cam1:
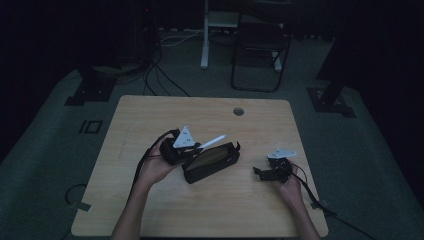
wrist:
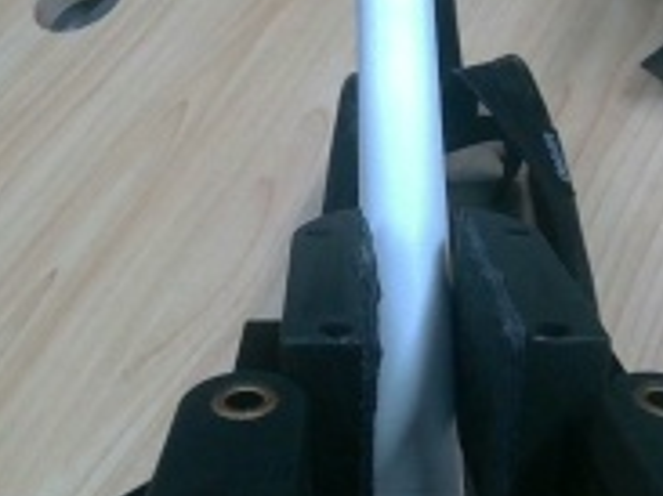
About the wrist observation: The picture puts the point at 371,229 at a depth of 113mm.
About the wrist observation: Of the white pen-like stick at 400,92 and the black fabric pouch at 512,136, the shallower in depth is the white pen-like stick.
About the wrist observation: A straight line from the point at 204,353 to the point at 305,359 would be 218mm long.
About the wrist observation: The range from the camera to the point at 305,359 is 77mm.
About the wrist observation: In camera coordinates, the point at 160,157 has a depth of 346mm.
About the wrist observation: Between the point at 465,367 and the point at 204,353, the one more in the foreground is the point at 465,367.
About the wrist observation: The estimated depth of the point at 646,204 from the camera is 289mm.
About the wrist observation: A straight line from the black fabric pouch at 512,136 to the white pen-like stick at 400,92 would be 118mm long.
